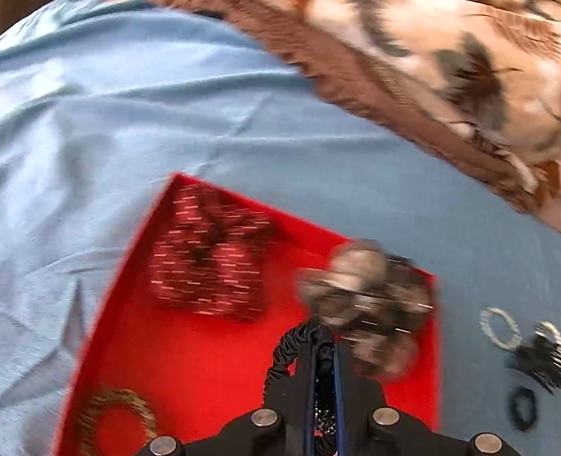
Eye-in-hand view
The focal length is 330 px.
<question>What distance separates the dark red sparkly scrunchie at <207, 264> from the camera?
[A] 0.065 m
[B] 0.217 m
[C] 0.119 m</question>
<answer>[B] 0.217 m</answer>
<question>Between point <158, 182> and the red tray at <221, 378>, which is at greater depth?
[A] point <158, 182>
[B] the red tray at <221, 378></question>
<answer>[A] point <158, 182></answer>
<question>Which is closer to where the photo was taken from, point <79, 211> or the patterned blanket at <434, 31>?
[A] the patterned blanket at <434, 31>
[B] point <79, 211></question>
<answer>[B] point <79, 211></answer>
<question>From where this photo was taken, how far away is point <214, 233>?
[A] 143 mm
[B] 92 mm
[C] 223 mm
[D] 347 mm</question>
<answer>[C] 223 mm</answer>
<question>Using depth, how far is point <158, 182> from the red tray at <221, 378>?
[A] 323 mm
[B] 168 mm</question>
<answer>[B] 168 mm</answer>
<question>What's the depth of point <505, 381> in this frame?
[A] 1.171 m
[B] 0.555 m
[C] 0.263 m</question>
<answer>[C] 0.263 m</answer>
